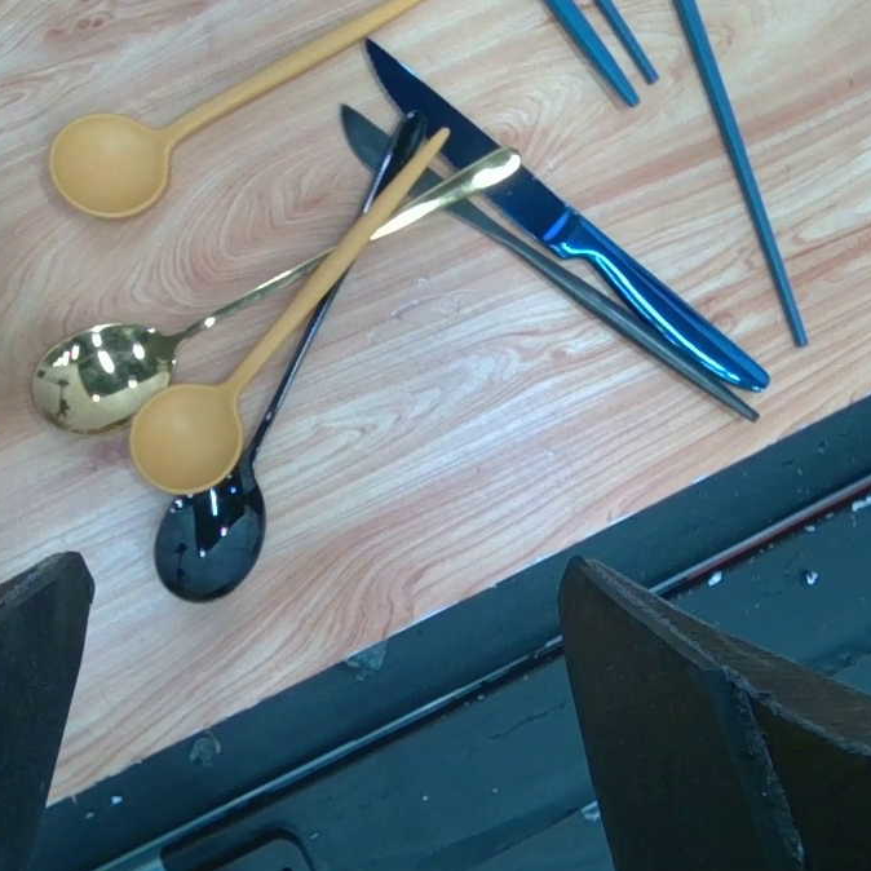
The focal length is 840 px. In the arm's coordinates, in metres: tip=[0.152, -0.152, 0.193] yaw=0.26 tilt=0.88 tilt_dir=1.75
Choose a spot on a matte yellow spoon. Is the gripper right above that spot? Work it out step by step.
Matte yellow spoon: at (189, 432)
Spot straight below the gripper: (282, 521)
Error right in the image ≈ -0.036 m
Error up in the image ≈ 0.035 m
Image right, in the arm's axes = (cos(yaw), sin(yaw)) = (cos(0.26), sin(0.26)) = (0.966, 0.257)
Image up, in the arm's axes = (-sin(yaw), cos(yaw)) = (-0.257, 0.966)
Move = error right * image right + error up * image up = -0.036 * (0.966, 0.257) + 0.035 * (-0.257, 0.966) = (-0.044, 0.025) m
Target = tip + move = (0.152, -0.152) + (-0.044, 0.025) = (0.108, -0.127) m
Distance to move = sqrt((-0.044)^2 + 0.025^2) = 0.051 m
Lined up (within 0.02 m)? 0.051 >= 0.02, so no
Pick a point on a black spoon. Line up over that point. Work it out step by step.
Black spoon: at (208, 544)
Spot straight below the gripper: (282, 521)
Error right in the image ≈ -0.028 m
Error up in the image ≈ -0.007 m
Image right, in the arm's axes = (cos(yaw), sin(yaw)) = (cos(0.26), sin(0.26)) = (0.966, 0.257)
Image up, in the arm's axes = (-sin(yaw), cos(yaw)) = (-0.257, 0.966)
Move = error right * image right + error up * image up = -0.028 * (0.966, 0.257) + (-0.007) * (-0.257, 0.966) = (-0.025, -0.014) m
Target = tip + move = (0.152, -0.152) + (-0.025, -0.014) = (0.127, -0.166) m
Distance to move = sqrt((-0.025)^2 + (-0.014)^2) = 0.029 m
Lined up already (within 0.02 m)? 0.029 >= 0.02, so no
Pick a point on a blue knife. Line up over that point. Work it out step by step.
Blue knife: at (635, 291)
Spot straight below the gripper: (282, 521)
Error right in the image ≈ 0.144 m
Error up in the image ≈ 0.096 m
Image right, in the arm's axes = (cos(yaw), sin(yaw)) = (cos(0.26), sin(0.26)) = (0.966, 0.257)
Image up, in the arm's axes = (-sin(yaw), cos(yaw)) = (-0.257, 0.966)
Move = error right * image right + error up * image up = 0.144 * (0.966, 0.257) + 0.096 * (-0.257, 0.966) = (0.114, 0.130) m
Target = tip + move = (0.152, -0.152) + (0.114, 0.130) = (0.266, -0.022) m
Distance to move = sqrt(0.114^2 + 0.130^2) = 0.173 m
Lined up already (within 0.02 m)? 0.173 >= 0.02, so no
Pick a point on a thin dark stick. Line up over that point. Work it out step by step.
Thin dark stick: at (747, 184)
Spot straight below the gripper: (282, 521)
Error right in the image ≈ 0.193 m
Error up in the image ≈ 0.143 m
Image right, in the arm's axes = (cos(yaw), sin(yaw)) = (cos(0.26), sin(0.26)) = (0.966, 0.257)
Image up, in the arm's axes = (-sin(yaw), cos(yaw)) = (-0.257, 0.966)
Move = error right * image right + error up * image up = 0.193 * (0.966, 0.257) + 0.143 * (-0.257, 0.966) = (0.150, 0.188) m
Target = tip + move = (0.152, -0.152) + (0.150, 0.188) = (0.302, 0.036) m
Distance to move = sqrt(0.150^2 + 0.188^2) = 0.241 m
Lined up already (within 0.02 m)? 0.241 >= 0.02, so no
